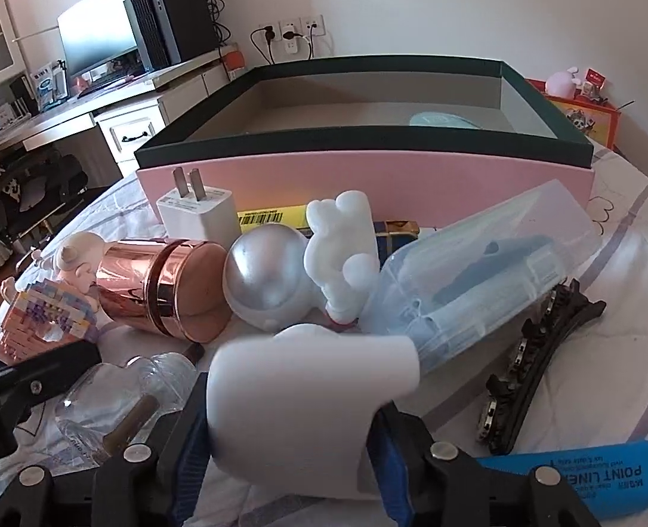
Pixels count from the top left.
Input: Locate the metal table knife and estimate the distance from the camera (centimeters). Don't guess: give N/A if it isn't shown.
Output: N/A
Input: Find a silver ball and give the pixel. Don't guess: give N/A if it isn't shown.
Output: (271, 272)
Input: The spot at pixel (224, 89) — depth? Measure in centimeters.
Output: 32.4 centimetres.
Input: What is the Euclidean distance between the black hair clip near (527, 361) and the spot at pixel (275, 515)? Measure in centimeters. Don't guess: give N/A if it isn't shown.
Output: 10.5 centimetres.
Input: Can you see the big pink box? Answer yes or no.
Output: Yes.
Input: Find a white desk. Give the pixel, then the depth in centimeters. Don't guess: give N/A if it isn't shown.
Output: (127, 123), 100.9 centimetres
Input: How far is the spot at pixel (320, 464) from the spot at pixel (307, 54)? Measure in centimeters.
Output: 144.1 centimetres.
